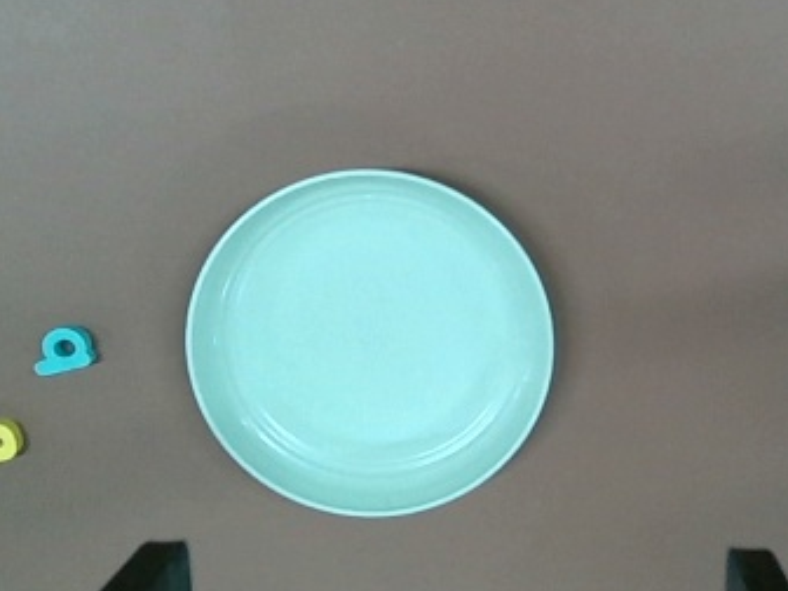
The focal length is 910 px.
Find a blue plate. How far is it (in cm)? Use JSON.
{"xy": [371, 317], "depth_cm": 51.3}
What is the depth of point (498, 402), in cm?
52.2
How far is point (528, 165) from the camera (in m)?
0.50
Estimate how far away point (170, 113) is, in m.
0.49
